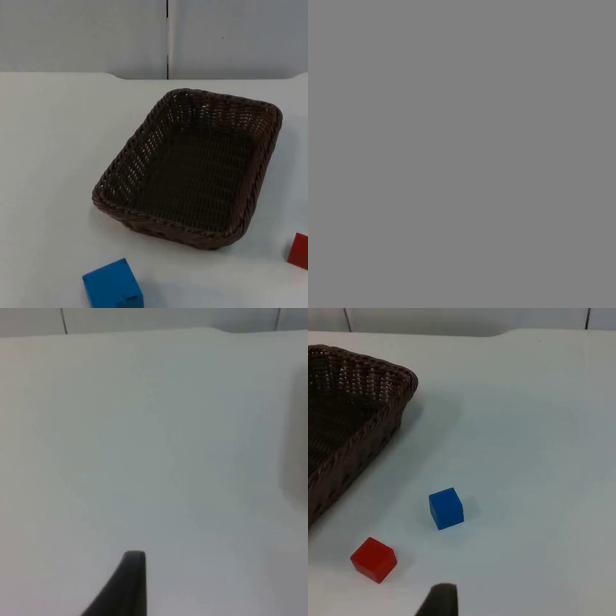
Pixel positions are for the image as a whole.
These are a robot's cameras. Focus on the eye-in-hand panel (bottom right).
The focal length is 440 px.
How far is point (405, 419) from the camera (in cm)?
59.3
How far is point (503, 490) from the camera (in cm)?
50.8
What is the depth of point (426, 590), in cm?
42.9
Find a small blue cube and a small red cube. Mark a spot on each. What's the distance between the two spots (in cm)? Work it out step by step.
Small blue cube: at (446, 508), depth: about 45.5 cm
Small red cube: at (374, 558), depth: about 42.3 cm
Offset across the image: about 8.1 cm
Depth offset = 45.5 - 42.3 = 3.2 cm
Total distance = sqrt(offset across the image^2 + depth offset^2) = sqrt(8.1^2 + 3.2^2) = 8.7 cm
